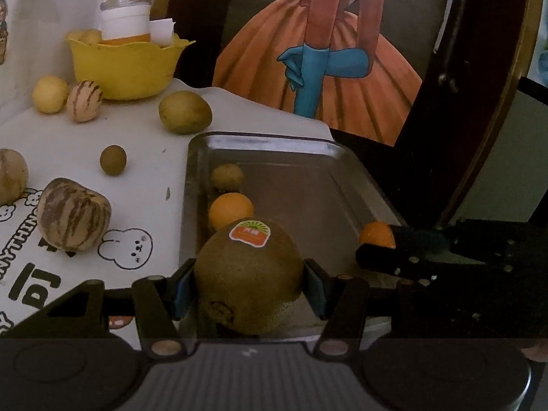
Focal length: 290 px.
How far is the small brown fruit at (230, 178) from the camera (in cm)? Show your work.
True size ≈ 3.1 cm
Edge pixels: (211, 178), (244, 178)
Size in the image = 244 − 211 = 33 px
Depth = focal length × true size ÷ size in the image = 290 × 3.1 ÷ 33 = 27.2 cm
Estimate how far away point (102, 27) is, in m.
0.336
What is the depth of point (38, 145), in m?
0.258
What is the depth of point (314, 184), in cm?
31.1
